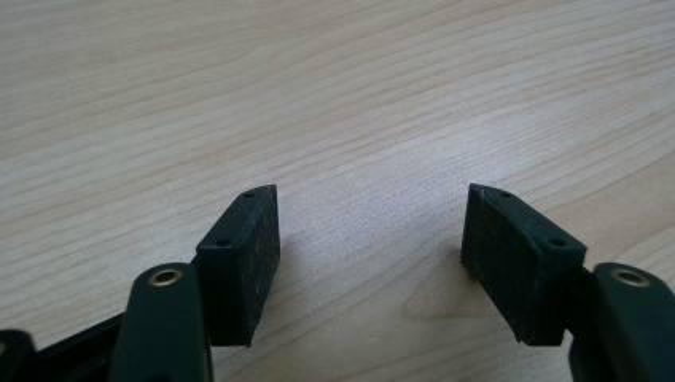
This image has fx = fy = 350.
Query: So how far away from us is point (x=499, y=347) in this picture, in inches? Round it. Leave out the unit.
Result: 4
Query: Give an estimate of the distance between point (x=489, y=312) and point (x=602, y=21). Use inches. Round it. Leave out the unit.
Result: 6
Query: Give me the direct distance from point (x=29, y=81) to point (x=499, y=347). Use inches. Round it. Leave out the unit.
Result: 8
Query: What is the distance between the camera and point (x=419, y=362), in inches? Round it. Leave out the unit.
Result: 4
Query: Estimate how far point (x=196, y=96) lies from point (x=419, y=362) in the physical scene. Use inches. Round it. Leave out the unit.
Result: 5
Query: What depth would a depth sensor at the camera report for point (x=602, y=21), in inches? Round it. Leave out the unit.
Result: 7
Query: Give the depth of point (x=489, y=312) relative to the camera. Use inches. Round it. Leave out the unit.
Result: 4
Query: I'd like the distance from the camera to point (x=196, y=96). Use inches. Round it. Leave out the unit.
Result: 6
